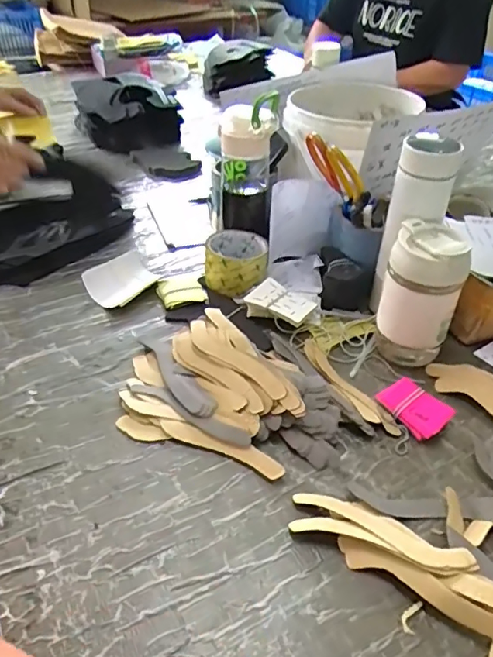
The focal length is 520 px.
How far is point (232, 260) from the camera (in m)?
0.712
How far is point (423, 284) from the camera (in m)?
0.567
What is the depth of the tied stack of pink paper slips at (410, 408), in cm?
55.9
